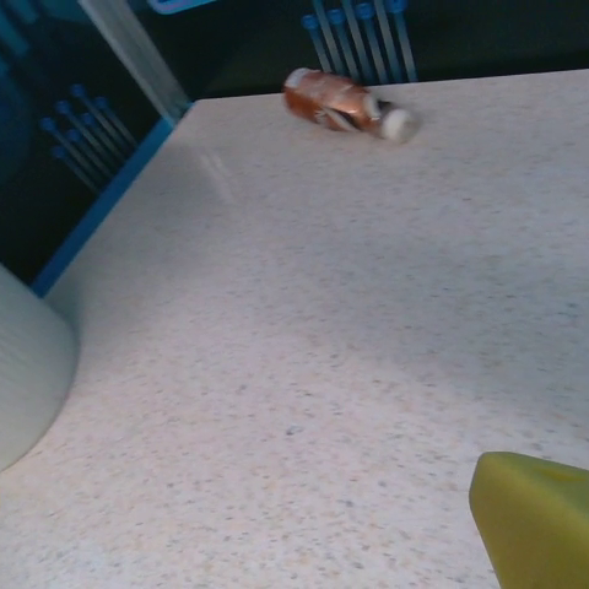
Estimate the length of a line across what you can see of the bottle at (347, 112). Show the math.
True size: about 4.8 cm
Opposite edges: (341, 130), (358, 86)
Size in the image = sqrt((358 - 341)^2 + (130 - 86)^2) = 47 px
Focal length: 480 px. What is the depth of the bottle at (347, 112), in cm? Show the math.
Distance = focal length * true size / size in the image = 480 * 4.8 / 47 = 49.0 cm
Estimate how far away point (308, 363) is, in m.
0.410
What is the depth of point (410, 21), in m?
0.508
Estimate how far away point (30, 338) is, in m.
0.512
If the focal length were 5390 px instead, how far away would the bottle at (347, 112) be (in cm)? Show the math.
Distance = focal length * true size / size in the image = 5390 * 4.8 / 47 = 550.5 cm
